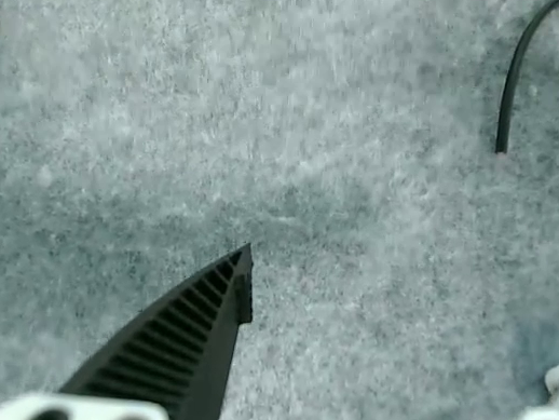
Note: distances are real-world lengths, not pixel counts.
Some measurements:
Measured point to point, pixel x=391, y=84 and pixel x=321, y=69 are 2.7 centimetres apart.
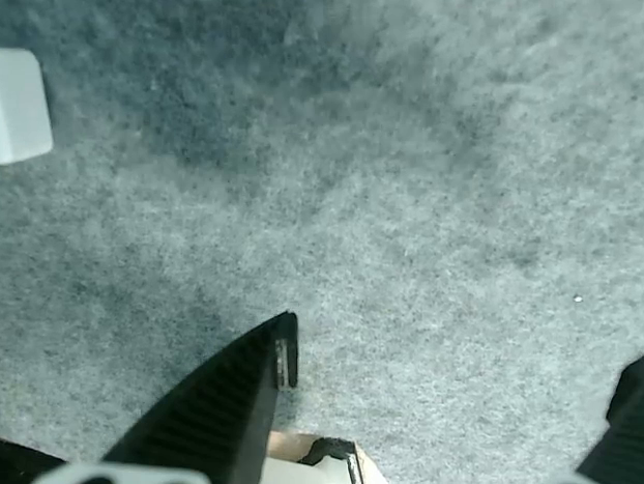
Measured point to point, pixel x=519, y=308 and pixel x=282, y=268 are 8.7 centimetres apart.
